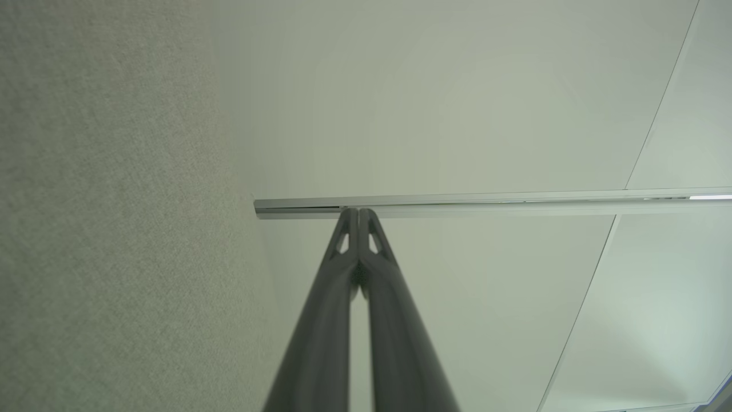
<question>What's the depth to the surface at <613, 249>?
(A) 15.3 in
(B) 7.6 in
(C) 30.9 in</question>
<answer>(C)</answer>
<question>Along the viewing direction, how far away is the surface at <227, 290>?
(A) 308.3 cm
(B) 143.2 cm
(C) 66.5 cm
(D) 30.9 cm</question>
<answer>(D)</answer>
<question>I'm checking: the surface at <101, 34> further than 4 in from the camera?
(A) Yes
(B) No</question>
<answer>(A)</answer>
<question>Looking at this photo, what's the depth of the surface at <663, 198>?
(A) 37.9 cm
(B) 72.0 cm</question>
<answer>(B)</answer>
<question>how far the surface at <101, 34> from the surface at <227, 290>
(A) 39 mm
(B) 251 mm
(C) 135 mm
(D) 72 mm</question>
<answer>(B)</answer>
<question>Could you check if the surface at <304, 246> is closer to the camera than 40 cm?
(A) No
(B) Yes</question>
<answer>(A)</answer>
